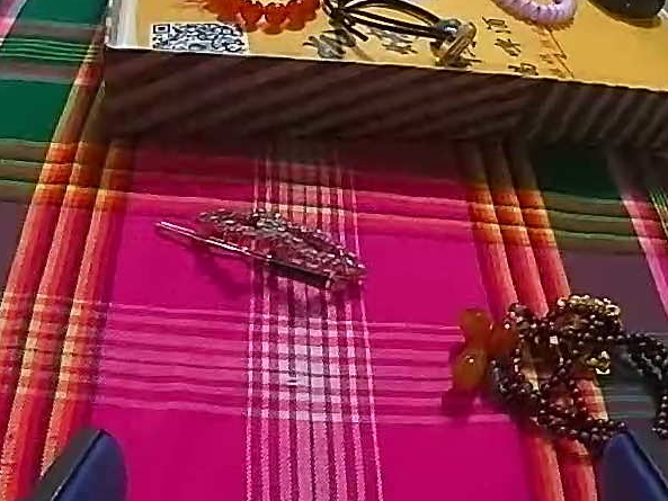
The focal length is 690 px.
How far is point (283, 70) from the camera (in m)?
0.212
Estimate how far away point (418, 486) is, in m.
0.163
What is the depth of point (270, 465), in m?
0.159
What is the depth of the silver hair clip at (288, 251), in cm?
20.4
